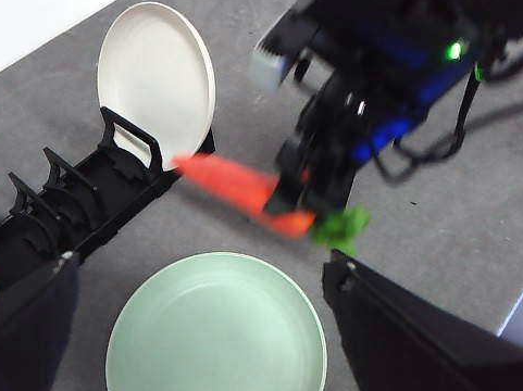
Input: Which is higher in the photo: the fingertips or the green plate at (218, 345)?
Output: the fingertips
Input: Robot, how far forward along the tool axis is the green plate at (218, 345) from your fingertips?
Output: roughly 26.7 centimeters
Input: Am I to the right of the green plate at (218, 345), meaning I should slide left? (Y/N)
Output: N
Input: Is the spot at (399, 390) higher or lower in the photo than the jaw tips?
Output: lower
